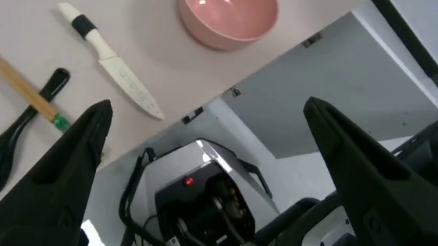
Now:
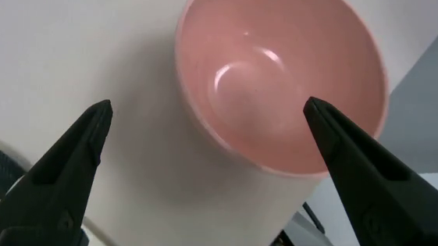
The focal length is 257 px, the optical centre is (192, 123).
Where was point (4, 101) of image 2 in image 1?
out of view
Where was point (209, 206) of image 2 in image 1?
[191, 72]
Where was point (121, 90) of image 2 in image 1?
[150, 4]
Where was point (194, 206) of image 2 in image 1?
[183, 70]
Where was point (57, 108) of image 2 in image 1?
[114, 5]
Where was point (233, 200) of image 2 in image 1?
[205, 73]
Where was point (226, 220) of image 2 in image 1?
[199, 81]
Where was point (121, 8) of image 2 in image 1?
out of view
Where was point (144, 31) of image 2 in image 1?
out of view
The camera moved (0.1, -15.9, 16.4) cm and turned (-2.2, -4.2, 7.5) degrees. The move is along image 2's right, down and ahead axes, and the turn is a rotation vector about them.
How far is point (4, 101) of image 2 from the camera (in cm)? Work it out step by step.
In image 1: out of view, so can't triangulate
Estimated depth ≈ 20.0 cm
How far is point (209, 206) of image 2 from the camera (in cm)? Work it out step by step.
In image 1: (191, 72)
Lens distortion: small
With the camera's turn undone = (191, 72) rotated by (2.2, 4.2, -7.5) degrees = (203, 61)
Shift in y = 61 - 206 = -145 px
Pixels from centre = 61 - 123 = -62 px
Depth = (focal length * move down - pixels from centre * move ahead) / shift = (257 * (-15.9) - (-62) * 16.4) / (-145) = (-4086.3 - (-1016.8)) / (-145) = -3069.5 / (-145) = 21.2 cm
